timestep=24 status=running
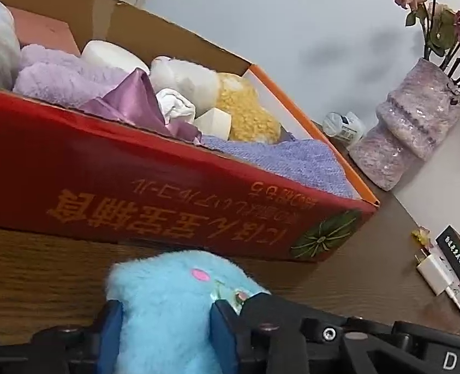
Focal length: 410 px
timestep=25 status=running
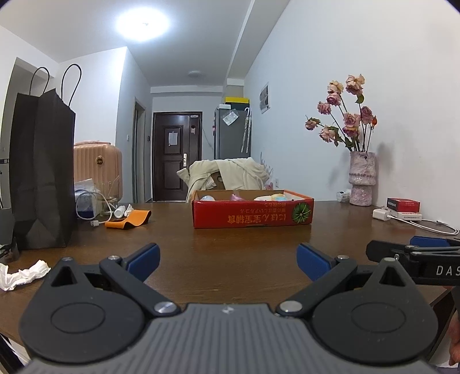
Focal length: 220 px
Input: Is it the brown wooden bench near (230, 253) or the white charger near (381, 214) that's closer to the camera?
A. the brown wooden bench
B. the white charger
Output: A
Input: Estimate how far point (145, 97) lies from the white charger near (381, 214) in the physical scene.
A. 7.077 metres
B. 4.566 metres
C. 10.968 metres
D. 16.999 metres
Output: B
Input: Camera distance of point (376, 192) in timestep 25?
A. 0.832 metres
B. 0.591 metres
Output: A
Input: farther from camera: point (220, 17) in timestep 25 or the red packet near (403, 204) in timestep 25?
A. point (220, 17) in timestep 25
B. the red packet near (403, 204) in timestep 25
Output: A
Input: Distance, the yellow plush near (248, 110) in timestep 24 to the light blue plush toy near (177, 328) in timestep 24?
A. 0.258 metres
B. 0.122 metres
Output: A
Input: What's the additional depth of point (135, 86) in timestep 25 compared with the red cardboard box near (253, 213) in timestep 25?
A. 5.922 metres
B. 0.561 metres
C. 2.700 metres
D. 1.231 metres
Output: C
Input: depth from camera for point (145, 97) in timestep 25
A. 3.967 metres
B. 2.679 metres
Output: A
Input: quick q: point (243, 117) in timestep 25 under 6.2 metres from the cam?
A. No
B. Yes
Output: B
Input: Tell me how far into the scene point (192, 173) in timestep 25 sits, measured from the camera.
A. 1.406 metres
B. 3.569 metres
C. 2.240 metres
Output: A
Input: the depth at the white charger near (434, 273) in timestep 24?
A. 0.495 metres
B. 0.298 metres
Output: A
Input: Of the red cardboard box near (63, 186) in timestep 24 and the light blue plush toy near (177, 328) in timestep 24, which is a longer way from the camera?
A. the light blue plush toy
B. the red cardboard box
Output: B
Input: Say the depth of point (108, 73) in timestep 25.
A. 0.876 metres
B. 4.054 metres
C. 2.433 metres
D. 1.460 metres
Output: C
